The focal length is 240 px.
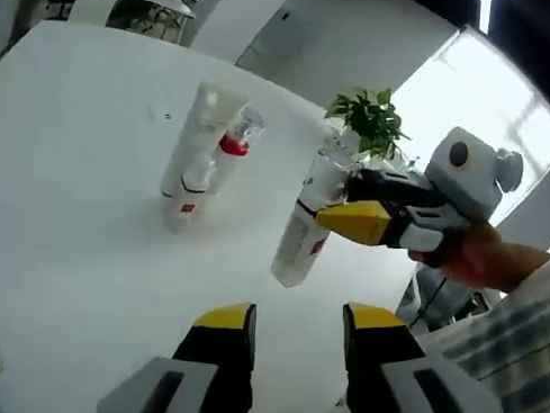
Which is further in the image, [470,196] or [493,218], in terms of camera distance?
[493,218]

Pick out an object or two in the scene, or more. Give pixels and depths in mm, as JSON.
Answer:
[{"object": "red-collared bottle", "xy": [221, 164], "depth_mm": 280}, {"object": "potted plant", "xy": [370, 119], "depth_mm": 917}, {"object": "white tube", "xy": [199, 136], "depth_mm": 233}]

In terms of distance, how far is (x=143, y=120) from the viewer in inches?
14.97

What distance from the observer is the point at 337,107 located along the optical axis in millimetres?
1008

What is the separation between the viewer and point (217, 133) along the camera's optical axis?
0.244 meters

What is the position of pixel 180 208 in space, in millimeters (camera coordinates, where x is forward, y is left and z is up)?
(266, 112, -3)

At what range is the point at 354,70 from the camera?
86.98 inches

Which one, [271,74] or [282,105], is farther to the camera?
[271,74]

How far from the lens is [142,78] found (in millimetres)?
459

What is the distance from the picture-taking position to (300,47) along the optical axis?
2525 millimetres

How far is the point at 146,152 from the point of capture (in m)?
0.344

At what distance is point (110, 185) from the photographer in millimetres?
266

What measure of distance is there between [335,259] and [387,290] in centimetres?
18.7

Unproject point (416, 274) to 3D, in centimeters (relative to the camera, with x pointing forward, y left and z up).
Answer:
(98.8, -68.9, -34.3)

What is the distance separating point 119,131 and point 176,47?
647mm

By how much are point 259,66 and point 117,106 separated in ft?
10.227

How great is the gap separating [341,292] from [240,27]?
273.2 centimetres

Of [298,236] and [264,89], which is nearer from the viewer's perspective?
[298,236]
